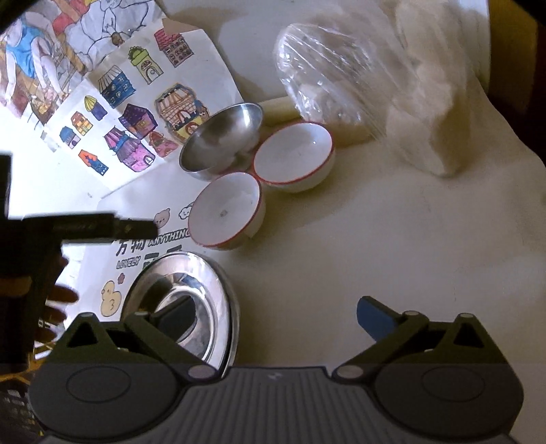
**From the camera's point of view, is point (282, 354) or point (171, 250) farther away?**
Point (171, 250).

**Compute the depth of point (215, 341) in camera coordinates.**
About 8.1 inches.

**how far is it point (73, 193) to point (282, 354)**
About 24.8 inches.

**From this vantage point, how far off is point (401, 235)?**
About 7.7 inches.

**Please report the distance between the lens and point (91, 173).**
About 17.3 inches.

**I need to know if point (73, 193) is closer than 8 inches to the camera. True or false?**
False.

**what is distance of point (196, 52) to the camera**
About 10.2 inches.

